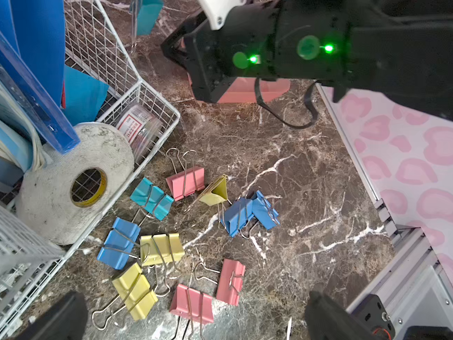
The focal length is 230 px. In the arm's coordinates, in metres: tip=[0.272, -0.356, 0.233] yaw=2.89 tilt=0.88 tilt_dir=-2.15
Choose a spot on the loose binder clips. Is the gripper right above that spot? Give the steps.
Loose binder clips: pixel (162, 249)
Going straight down, the gripper lands at: (132, 276)
Offset right in the image: about 0.035 m
Offset up in the image: about 0.030 m
Image right, in the arm's axes = (cos(yaw), sin(yaw)) = (cos(2.89), sin(2.89)) = (-0.969, 0.249)
Image up, in the arm's axes = (-sin(yaw), cos(yaw)) = (-0.249, -0.969)
Move = offset right * image right + offset up * image up = 0.035 * (-0.969, 0.249) + 0.030 * (-0.249, -0.969) = (-0.041, -0.020) m
New position = tip + move = (0.272, -0.356) + (-0.041, -0.020) = (0.231, -0.376) m
Distance to move = sqrt((-0.041)^2 + (-0.020)^2) = 0.046 m
Lined up (within 0.02 m)? 0.046 >= 0.02, so no
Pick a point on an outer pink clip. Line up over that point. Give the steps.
Outer pink clip: pixel (192, 304)
Going straight down, the gripper lands at: (132, 276)
Offset right in the image: about 0.076 m
Offset up in the image: about -0.032 m
Image right, in the arm's axes = (cos(yaw), sin(yaw)) = (cos(2.89), sin(2.89)) = (-0.969, 0.249)
Image up, in the arm's axes = (-sin(yaw), cos(yaw)) = (-0.249, -0.969)
Move = offset right * image right + offset up * image up = 0.076 * (-0.969, 0.249) + (-0.032) * (-0.249, -0.969) = (-0.066, 0.050) m
New position = tip + move = (0.272, -0.356) + (-0.066, 0.050) = (0.206, -0.306) m
Distance to move = sqrt((-0.066)^2 + 0.050^2) = 0.083 m
Lined up before the move (within 0.02 m)? 0.083 >= 0.02, so no
